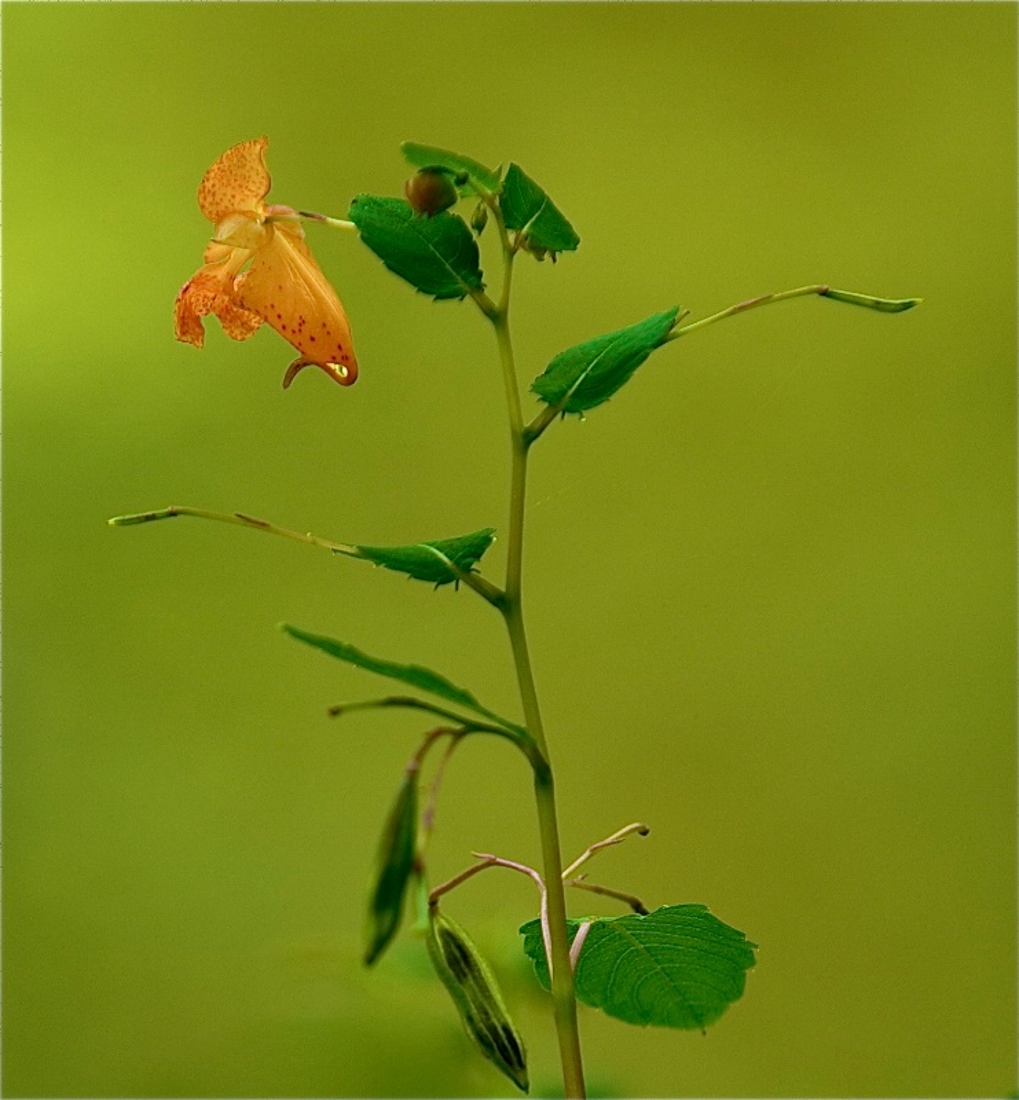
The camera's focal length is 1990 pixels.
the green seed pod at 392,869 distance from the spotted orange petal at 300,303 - 7.9 centimetres
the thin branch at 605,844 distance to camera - 20.9 centimetres
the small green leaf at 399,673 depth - 17.4 centimetres
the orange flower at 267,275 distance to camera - 22.3 centimetres
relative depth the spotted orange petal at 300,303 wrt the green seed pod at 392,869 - 5.5 centimetres
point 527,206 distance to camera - 20.8 centimetres
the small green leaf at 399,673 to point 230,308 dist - 6.9 centimetres
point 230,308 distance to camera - 22.7 centimetres
